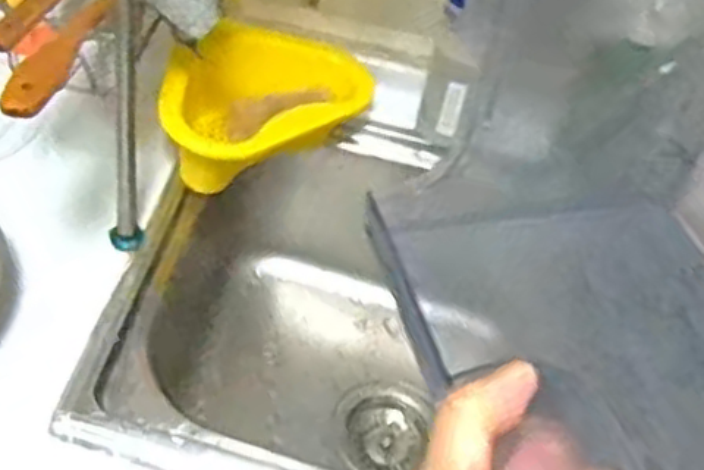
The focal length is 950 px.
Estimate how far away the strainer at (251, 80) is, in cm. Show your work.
Edge pixels: (178, 171), (369, 70)
Real size ≈ 20.7 cm
Size in the image = √((369 − 178)² + (171 − 70)²) = 216 px
Distance = focal length × real size / size in the image = 950 × 20.7 / 216 = 91.0 cm
